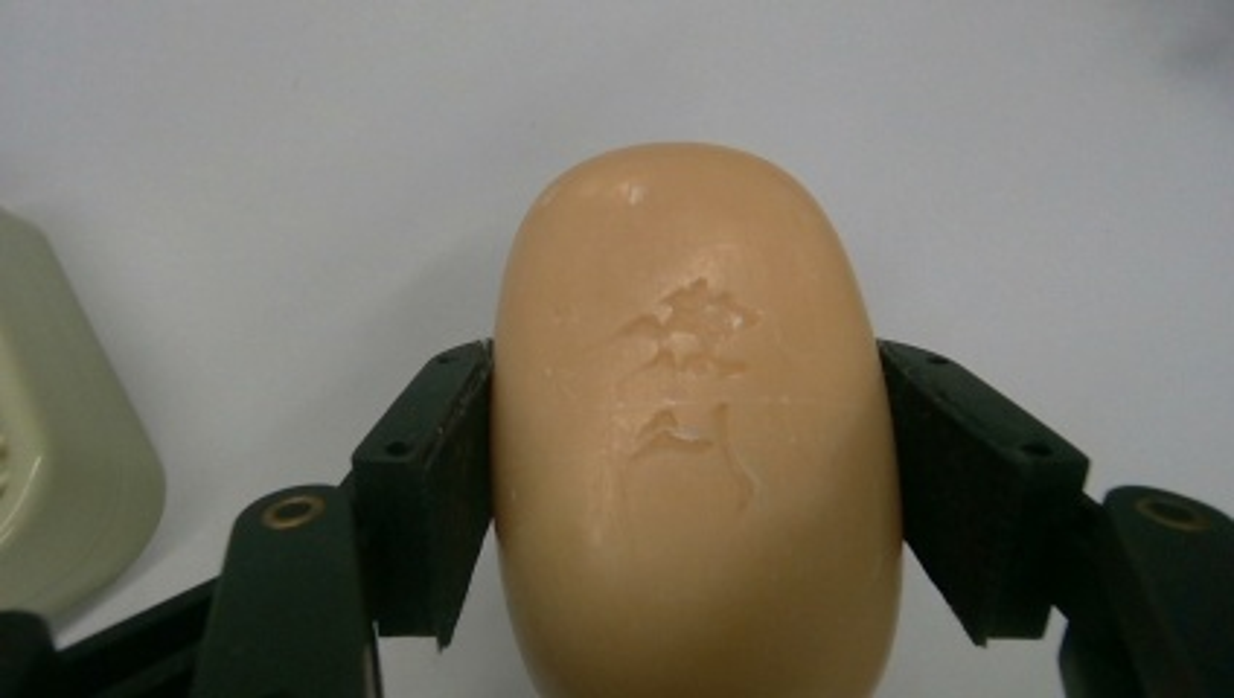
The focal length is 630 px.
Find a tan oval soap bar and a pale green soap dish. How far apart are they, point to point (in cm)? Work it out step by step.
Tan oval soap bar: pixel (697, 495), depth ≈ 7.2 cm
Pale green soap dish: pixel (80, 463), depth ≈ 13.3 cm
Gap in the image plane ≈ 12.4 cm
Depth gap = 13.3 - 7.2 = 6.1 cm
Straight-line distance = √(gap in the image plane² + depth gap²) = √(12.4² + 6.1²) = 13.8 cm
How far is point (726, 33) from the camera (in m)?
0.209
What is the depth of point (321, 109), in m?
0.200
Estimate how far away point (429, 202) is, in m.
0.186
